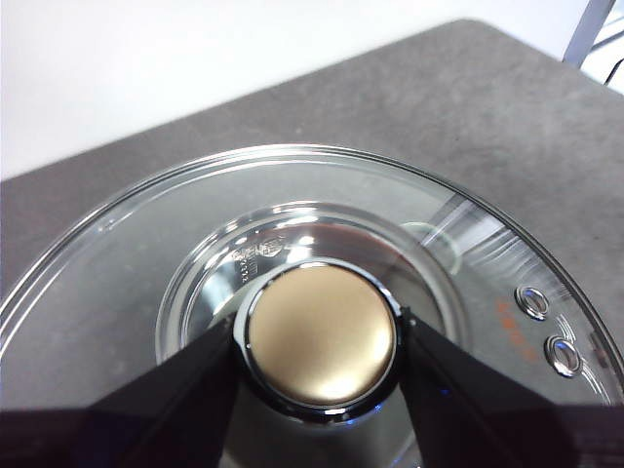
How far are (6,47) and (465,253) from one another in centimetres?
59.5

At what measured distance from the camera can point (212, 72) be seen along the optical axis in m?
0.718

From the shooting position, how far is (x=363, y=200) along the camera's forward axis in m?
0.197

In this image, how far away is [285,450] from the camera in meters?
0.118

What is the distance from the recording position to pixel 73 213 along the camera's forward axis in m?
0.598

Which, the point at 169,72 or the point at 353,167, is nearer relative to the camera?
the point at 353,167

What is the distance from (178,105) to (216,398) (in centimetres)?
69.4

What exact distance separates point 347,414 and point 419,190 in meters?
0.127

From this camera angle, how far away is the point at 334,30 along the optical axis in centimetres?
81.5

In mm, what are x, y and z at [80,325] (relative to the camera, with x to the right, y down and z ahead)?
(-90, 34, 167)

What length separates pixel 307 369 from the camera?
0.325ft

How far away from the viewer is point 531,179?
66.6 centimetres

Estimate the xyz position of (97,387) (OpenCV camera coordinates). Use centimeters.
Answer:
(-8.2, 5.7, 16.5)

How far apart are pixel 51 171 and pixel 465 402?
714 mm

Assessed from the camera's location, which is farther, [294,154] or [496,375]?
[294,154]

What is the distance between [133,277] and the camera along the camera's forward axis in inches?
6.98

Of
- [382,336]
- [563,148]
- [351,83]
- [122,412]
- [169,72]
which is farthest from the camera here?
[351,83]

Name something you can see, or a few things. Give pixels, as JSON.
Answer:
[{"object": "glass lid", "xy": [146, 263]}]
